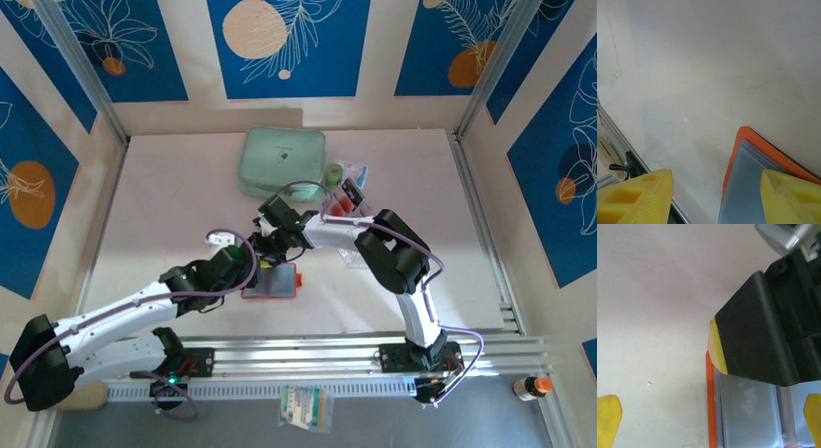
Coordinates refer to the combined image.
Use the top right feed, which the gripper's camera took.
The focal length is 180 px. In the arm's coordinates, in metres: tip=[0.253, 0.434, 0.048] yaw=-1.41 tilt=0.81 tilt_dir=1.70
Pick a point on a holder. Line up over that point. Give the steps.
Holder: at (752, 172)
Where the gripper would land: (750, 153)
Offset right in the picture ≈ 0.004 m
Offset up in the picture ≈ -0.013 m
Picture right, in the arm's axes = (cos(yaw), sin(yaw)) = (cos(-1.41), sin(-1.41)) = (0.160, -0.987)
Picture up, in the arm's axes = (-sin(yaw), cos(yaw)) = (0.987, 0.160)
Move = offset right × picture right + offset up × picture up = 0.004 × (0.160, -0.987) + (-0.013) × (0.987, 0.160) = (-0.012, -0.006) m
Target = tip + move = (0.253, 0.434) + (-0.012, -0.006) = (0.241, 0.428) m
Length of the move = √((-0.012)² + (-0.006)²) = 0.013 m
Lined up already (within 0.02 m)? 0.013 < 0.02, so yes
